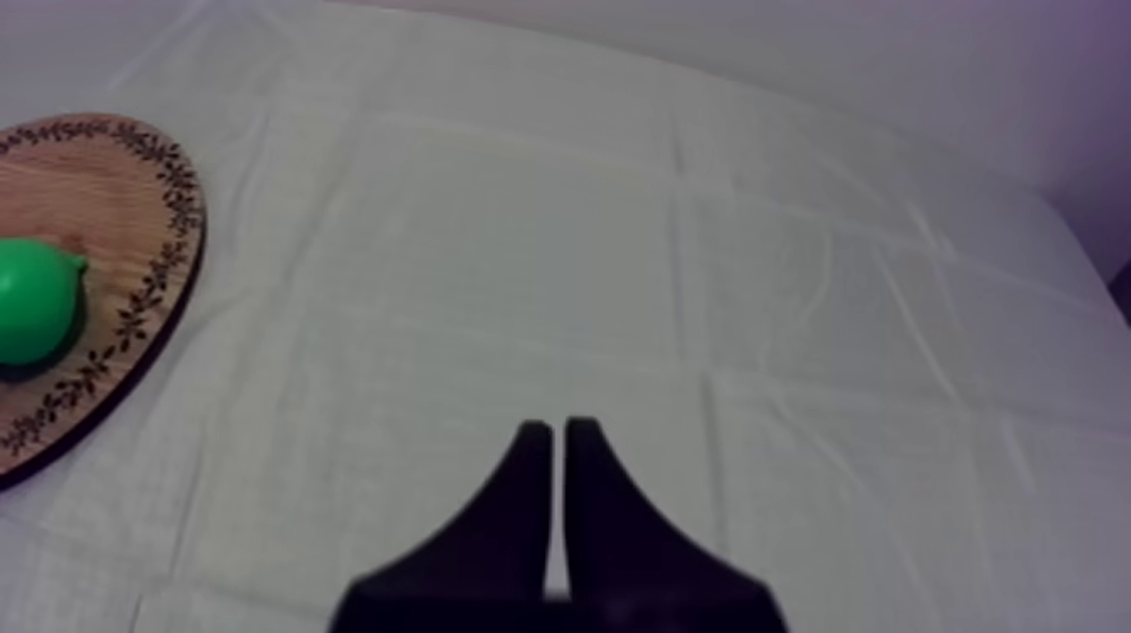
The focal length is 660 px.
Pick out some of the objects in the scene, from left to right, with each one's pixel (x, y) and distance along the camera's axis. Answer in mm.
green balloon: [39, 281], 240 mm
round wooden board: [116, 192], 342 mm

